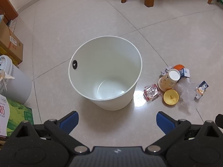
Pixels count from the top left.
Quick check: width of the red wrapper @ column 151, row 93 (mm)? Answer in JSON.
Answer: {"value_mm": 86}
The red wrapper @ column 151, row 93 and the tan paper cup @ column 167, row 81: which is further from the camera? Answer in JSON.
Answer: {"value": "red wrapper"}
